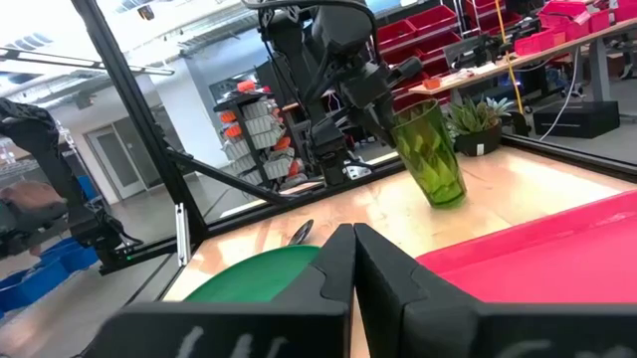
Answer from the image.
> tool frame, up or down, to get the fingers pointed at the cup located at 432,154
down
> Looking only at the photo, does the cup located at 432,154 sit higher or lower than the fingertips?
higher
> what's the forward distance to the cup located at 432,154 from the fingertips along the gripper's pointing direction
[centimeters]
37.6
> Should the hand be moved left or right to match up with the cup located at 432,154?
right
